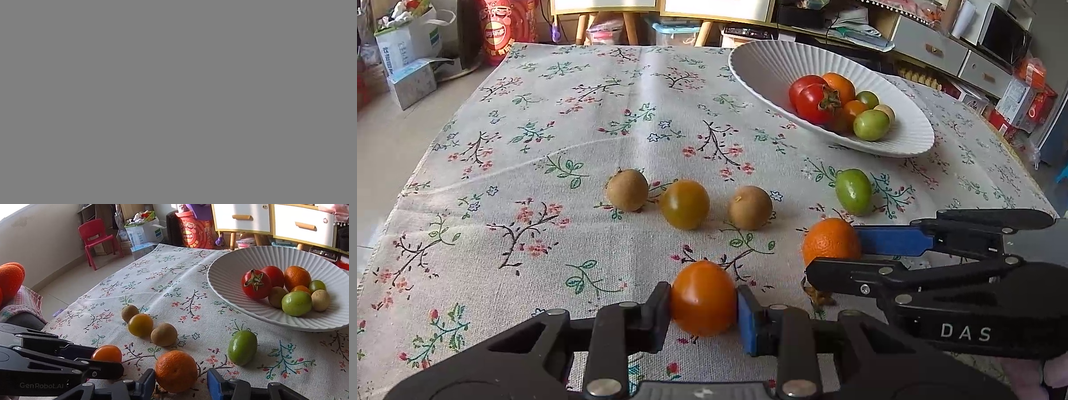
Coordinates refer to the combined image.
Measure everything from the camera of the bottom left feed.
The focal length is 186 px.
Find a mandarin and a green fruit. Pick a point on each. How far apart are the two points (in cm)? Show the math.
Mandarin: pixel (176, 370), depth ≈ 14.3 cm
Green fruit: pixel (243, 347), depth ≈ 15.4 cm
Gap in the image plane ≈ 6.0 cm
Depth gap = 15.4 − 14.3 = 1.1 cm
Total distance = √(gap in the image plane² + depth gap²) = √(6.0² + 1.1²) = 6.1 cm
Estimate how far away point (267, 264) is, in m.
0.253
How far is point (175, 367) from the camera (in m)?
0.144
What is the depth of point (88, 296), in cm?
35.0
